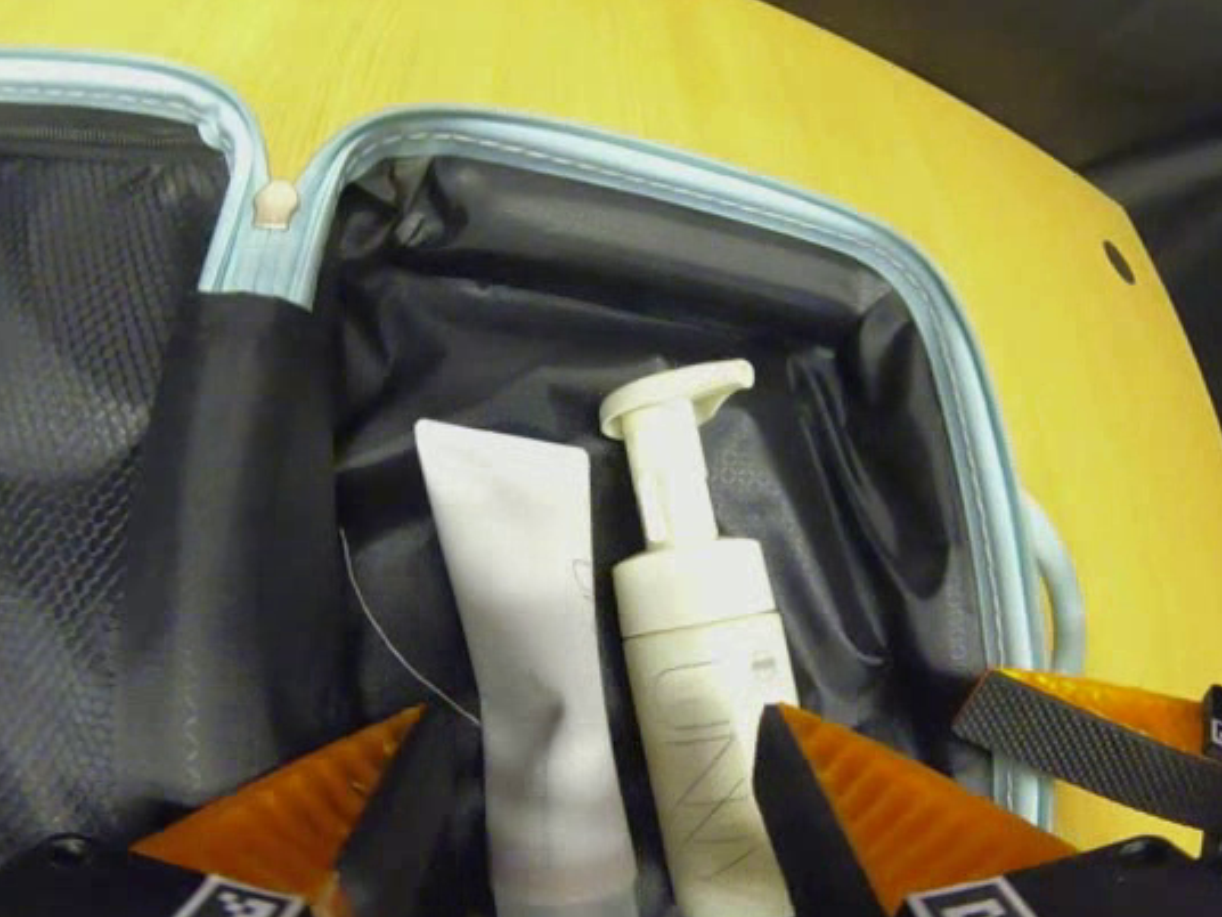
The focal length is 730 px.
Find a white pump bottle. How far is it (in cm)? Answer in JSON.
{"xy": [705, 687], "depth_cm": 17.0}
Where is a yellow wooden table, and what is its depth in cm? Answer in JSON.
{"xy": [557, 26], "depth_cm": 34.5}
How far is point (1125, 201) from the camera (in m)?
0.61
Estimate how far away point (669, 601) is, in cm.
18.1
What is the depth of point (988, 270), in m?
0.41
